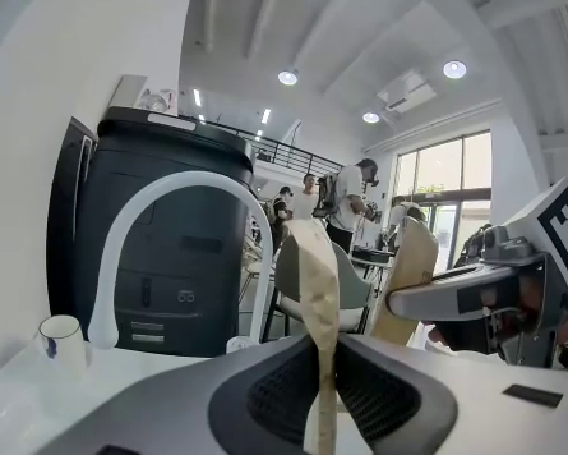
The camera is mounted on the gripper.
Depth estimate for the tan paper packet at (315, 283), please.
The tan paper packet at (315, 283) has a depth from the camera of 0.09 m.

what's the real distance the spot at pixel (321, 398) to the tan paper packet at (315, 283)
The actual distance between the spot at pixel (321, 398) and the tan paper packet at (315, 283) is close to 0.07 m.

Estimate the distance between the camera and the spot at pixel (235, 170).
From where the picture was taken, the spot at pixel (235, 170) is about 0.60 m away.

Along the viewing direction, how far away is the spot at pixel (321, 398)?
Looking through the camera, the spot at pixel (321, 398) is about 0.09 m away.

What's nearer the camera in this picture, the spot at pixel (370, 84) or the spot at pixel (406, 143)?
Weighing the spot at pixel (370, 84) against the spot at pixel (406, 143) for camera distance, the nearer is the spot at pixel (370, 84).

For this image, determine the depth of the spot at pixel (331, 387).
Judging by eye, the spot at pixel (331, 387) is 0.08 m from the camera.

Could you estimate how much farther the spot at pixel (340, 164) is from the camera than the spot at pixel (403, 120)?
The depth of the spot at pixel (340, 164) exceeds that of the spot at pixel (403, 120) by 1.52 m.

